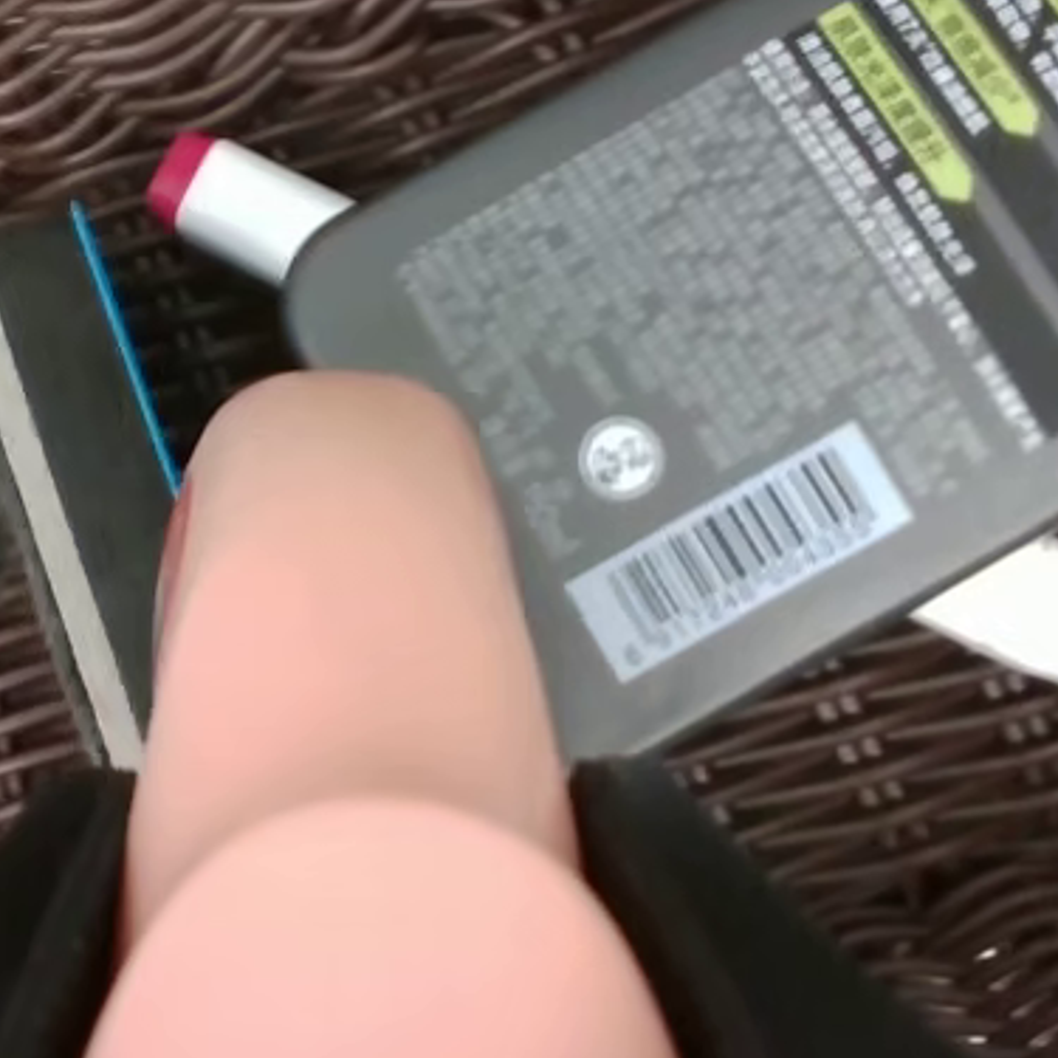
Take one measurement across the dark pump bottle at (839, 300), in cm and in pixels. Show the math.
Actual span ≈ 6.1 cm
Endpoints: (688, 29), (987, 563)
Apparent span = √((987 − 688)² + (563 − 29)²) = 612 px
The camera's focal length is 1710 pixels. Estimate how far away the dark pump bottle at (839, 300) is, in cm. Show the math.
Distance = focal length × actual span ÷ apparent span = 1710 × 6.1 ÷ 612 = 17.0 cm
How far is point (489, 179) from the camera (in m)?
0.18
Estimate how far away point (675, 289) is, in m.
0.17
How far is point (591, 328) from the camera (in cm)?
17.1
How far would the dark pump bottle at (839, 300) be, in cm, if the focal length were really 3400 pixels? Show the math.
Distance = focal length × actual span ÷ apparent span = 3400 × 6.1 ÷ 612 = 33.9 cm
